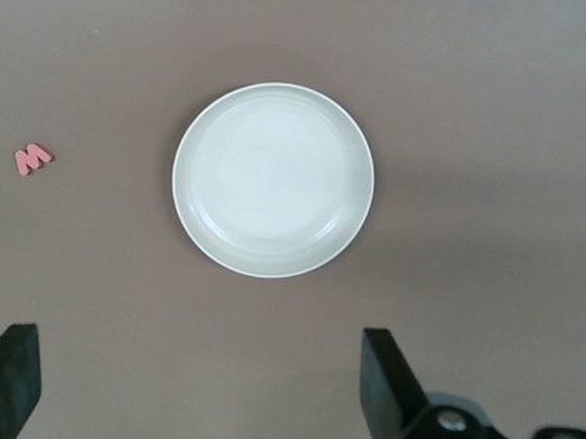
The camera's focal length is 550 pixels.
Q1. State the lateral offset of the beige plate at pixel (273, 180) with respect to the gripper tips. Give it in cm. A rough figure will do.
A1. The lateral move that lines the hand up with the beige plate at pixel (273, 180) is 5cm to the right.

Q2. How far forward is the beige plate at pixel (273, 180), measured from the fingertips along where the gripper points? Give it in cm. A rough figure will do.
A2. The remaining forward travel before the fingers are even with the beige plate at pixel (273, 180) is 39cm.

